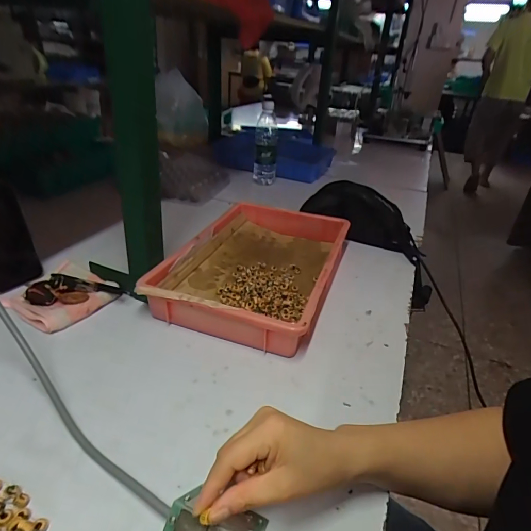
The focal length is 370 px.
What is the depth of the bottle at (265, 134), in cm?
104.8
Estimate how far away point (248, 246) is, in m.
0.597
